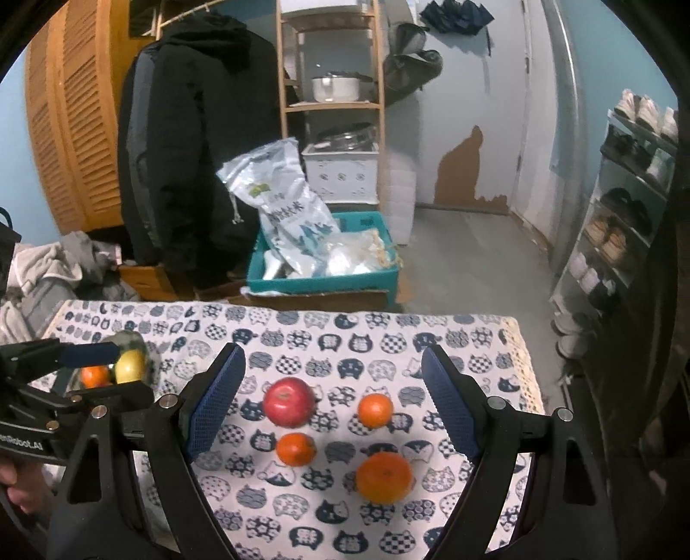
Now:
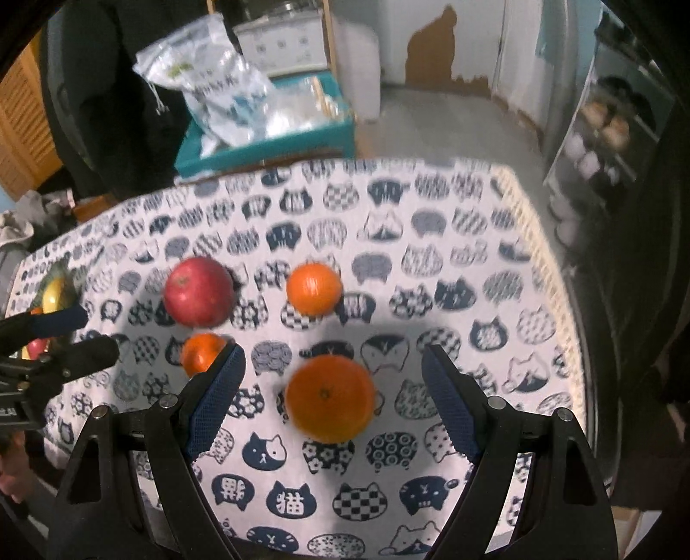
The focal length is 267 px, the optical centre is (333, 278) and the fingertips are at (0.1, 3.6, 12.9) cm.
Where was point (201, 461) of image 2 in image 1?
[280, 518]
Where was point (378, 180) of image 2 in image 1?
[420, 333]
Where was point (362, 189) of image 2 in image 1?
[409, 339]
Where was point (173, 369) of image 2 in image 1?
[257, 452]
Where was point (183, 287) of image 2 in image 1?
[284, 400]
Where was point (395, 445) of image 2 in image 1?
[421, 507]
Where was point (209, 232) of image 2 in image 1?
[290, 355]
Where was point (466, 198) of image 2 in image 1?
[480, 346]
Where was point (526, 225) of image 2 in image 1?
[520, 363]
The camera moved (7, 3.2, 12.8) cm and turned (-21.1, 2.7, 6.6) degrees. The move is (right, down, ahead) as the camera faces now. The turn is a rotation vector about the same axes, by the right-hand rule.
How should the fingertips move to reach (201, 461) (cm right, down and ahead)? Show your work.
Same point in image 1: (280, 518)
Lens distortion: too large to triangulate
Depth ≈ 17.5 cm
Right of the camera ≈ -11.8 cm
Down from the camera ≈ 16.3 cm
From the fingertips = (right, down, depth) - fingertips = (-11.8, 16.3, 17.5) - (0.1, 3.6, 12.9) = (-11.9, 12.7, 4.6) cm
Between the fingers? no
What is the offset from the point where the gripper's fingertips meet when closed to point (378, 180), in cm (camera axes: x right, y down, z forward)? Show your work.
Same point in image 1: (420, 333)
Lens distortion: too large to triangulate
Depth ≈ 29.0 cm
Right of the camera ≈ 5.2 cm
Down from the camera ≈ -11.3 cm
From the fingertips = (right, down, depth) - fingertips = (5.2, -11.3, 29.0) - (0.1, 3.6, 12.9) = (5.1, -14.9, 16.1) cm
Between the fingers? no
